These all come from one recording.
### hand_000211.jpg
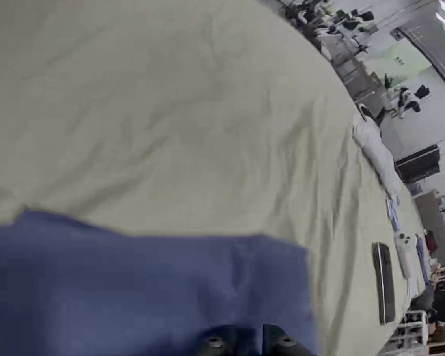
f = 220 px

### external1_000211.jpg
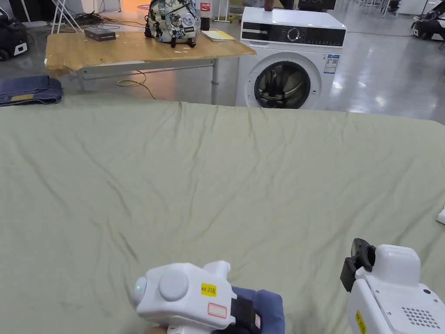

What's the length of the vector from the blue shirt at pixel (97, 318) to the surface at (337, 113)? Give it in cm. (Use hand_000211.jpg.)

62.0 centimeters

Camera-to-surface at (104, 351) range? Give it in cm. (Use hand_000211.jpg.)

8.4 centimeters

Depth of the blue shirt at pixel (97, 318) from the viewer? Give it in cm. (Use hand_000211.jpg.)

9.2 centimeters

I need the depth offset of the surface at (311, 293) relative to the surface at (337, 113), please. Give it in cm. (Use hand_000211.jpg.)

-33.3 centimeters

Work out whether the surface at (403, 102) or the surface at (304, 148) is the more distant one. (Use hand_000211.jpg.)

the surface at (403, 102)

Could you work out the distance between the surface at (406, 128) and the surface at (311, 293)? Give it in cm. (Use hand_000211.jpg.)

502.8 centimeters

